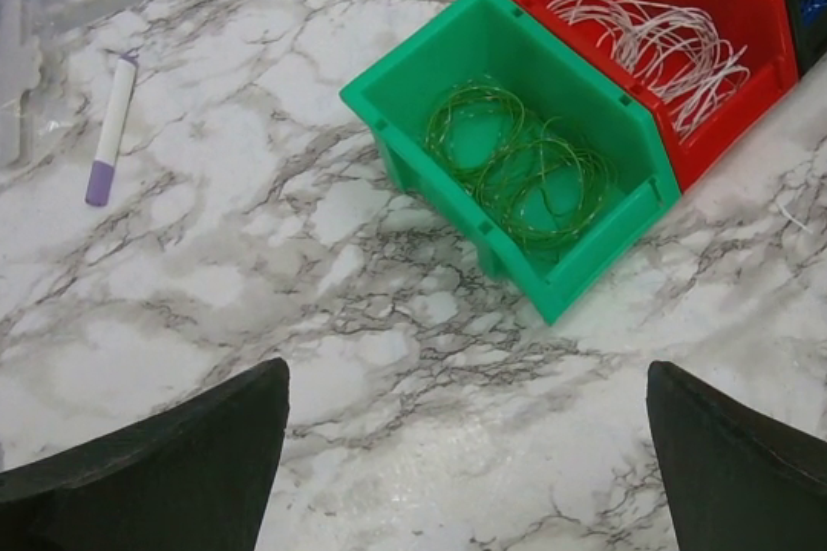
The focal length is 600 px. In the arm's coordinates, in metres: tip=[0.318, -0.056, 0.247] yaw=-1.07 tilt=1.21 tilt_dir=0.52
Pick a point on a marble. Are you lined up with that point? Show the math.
Marble: pixel (466, 507)
Spot straight below the gripper: (500, 456)
Error right in the image ≈ -0.021 m
Error up in the image ≈ -0.030 m
Image right, in the arm's axes = (cos(yaw), sin(yaw)) = (cos(-1.07), sin(-1.07)) = (0.480, -0.877)
Image up, in the arm's axes = (-sin(yaw), cos(yaw)) = (0.877, 0.480)
Move = error right · image right + error up · image up = -0.021 · (0.480, -0.877) + (-0.030) · (0.877, 0.480) = (-0.036, 0.004) m
New position = tip + move = (0.318, -0.056) + (-0.036, 0.004) = (0.282, -0.052) m
Distance to move = √((-0.036)² + 0.004²) = 0.036 m
Lined up (within 0.02 m)? 0.036 ≥ 0.02, so no
